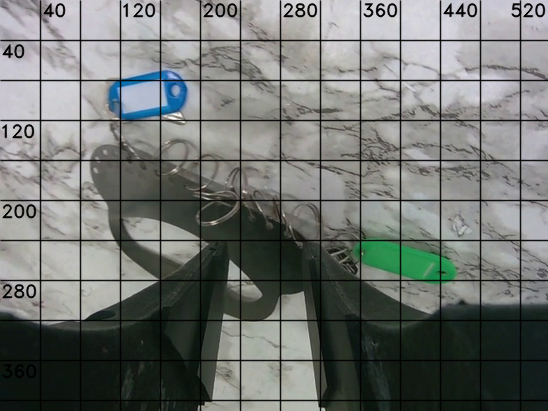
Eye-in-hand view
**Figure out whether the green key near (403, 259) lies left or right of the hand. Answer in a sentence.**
The green key near (403, 259) is positioned to the gripper's right.

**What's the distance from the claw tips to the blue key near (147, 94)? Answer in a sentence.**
The gap from the gripper tips to the blue key near (147, 94) is around 11cm.

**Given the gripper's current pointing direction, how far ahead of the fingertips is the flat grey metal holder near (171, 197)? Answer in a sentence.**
The along-axis distance from the fingertips to the flat grey metal holder near (171, 197) works out to 5cm.

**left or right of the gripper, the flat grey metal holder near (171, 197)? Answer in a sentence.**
To grasp the flat grey metal holder near (171, 197), the jaws have to slide left.

